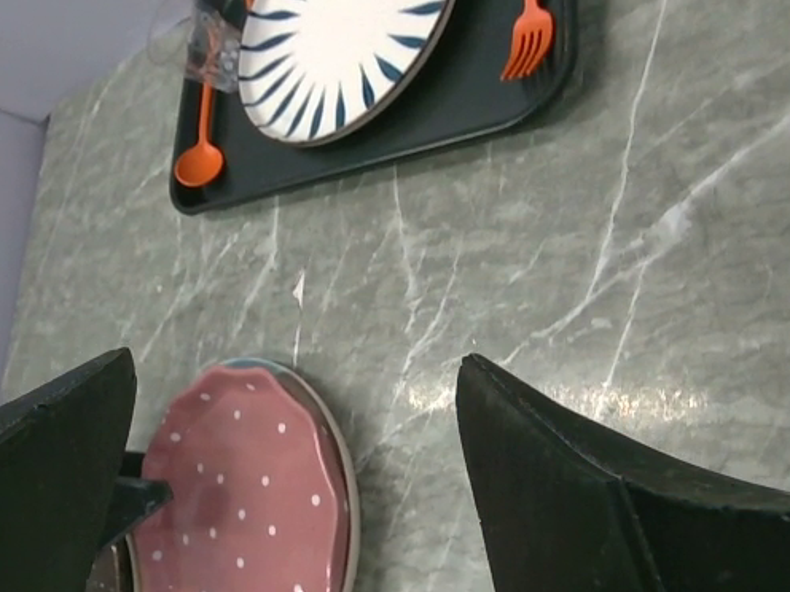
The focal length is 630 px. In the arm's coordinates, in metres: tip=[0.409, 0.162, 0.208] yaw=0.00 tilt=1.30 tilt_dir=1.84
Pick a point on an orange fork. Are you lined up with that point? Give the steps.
Orange fork: at (532, 29)
Going straight down, the gripper lands at: (603, 427)
Offset right in the image ≈ -0.002 m
Offset up in the image ≈ 0.211 m
Image right, in the arm's axes = (cos(yaw), sin(yaw)) = (cos(0.00), sin(0.00)) = (1.000, 0.000)
Image up, in the arm's axes = (-sin(yaw), cos(yaw)) = (0.000, 1.000)
Move = offset right * image right + offset up * image up = -0.002 * (1.000, 0.000) + 0.211 * (0.000, 1.000) = (-0.002, 0.211) m
New position = tip + move = (0.409, 0.162) + (-0.002, 0.211) = (0.407, 0.373) m
Length of the move = sqrt((-0.002)^2 + 0.211^2) = 0.211 m
Lined up (within 0.02 m)? 0.211 >= 0.02, so no
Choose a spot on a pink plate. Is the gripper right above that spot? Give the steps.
Pink plate: at (242, 556)
Going straight down, the gripper lands at: (603, 427)
Offset right in the image ≈ -0.223 m
Offset up in the image ≈ -0.066 m
Image right, in the arm's axes = (cos(yaw), sin(yaw)) = (cos(0.00), sin(0.00)) = (1.000, 0.000)
Image up, in the arm's axes = (-sin(yaw), cos(yaw)) = (0.000, 1.000)
Move = offset right * image right + offset up * image up = -0.223 * (1.000, 0.000) + (-0.066) * (0.000, 1.000) = (-0.223, -0.066) m
New position = tip + move = (0.409, 0.162) + (-0.223, -0.066) = (0.186, 0.096) m
Length of the move = sqrt((-0.223)^2 + (-0.066)^2) = 0.233 m
Lined up (within 0.02 m)? 0.233 >= 0.02, so no
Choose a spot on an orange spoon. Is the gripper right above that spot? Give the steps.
Orange spoon: at (199, 164)
Going straight down, the gripper lands at: (603, 427)
Offset right in the image ≈ -0.290 m
Offset up in the image ≈ 0.237 m
Image right, in the arm's axes = (cos(yaw), sin(yaw)) = (cos(0.00), sin(0.00)) = (1.000, 0.000)
Image up, in the arm's axes = (-sin(yaw), cos(yaw)) = (0.000, 1.000)
Move = offset right * image right + offset up * image up = -0.290 * (1.000, 0.000) + 0.237 * (0.000, 1.000) = (-0.290, 0.237) m
New position = tip + move = (0.409, 0.162) + (-0.290, 0.237) = (0.119, 0.399) m
Length of the move = sqrt((-0.290)^2 + 0.237^2) = 0.375 m
Lined up (within 0.02 m)? 0.375 >= 0.02, so no
